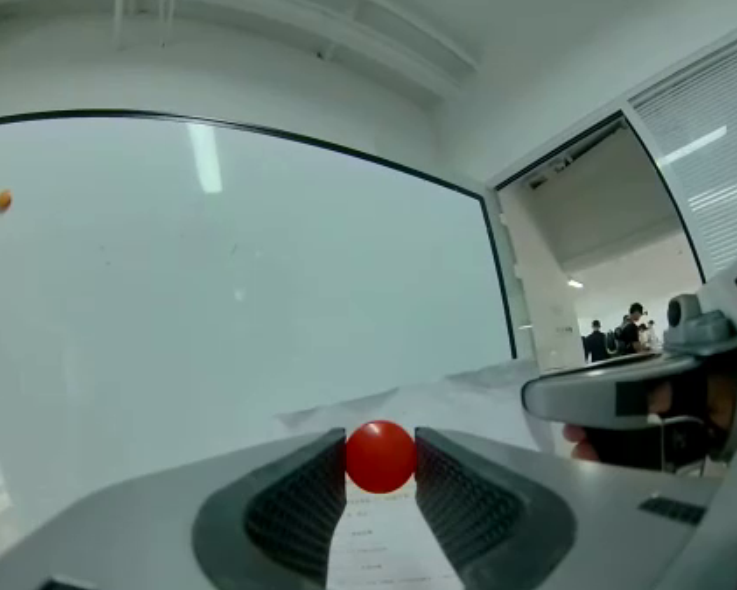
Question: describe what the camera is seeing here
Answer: A gripper holds a red ball between its two dark ridged fingers in front of a large whiteboard, with another handheld device on the right and a few people visible beyond an opening in the background.

Question: In this picture, how far from the camera is the point at pixel [379, 457]?
Answer: The camera sees the point at pixel [379, 457] at a depth of 103 mm.

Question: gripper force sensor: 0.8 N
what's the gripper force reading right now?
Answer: 0.8 N

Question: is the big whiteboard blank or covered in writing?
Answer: It's essentially blank, with just a few small marks and some glare.

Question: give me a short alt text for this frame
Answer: Gripper and red ball facing a whiteboard

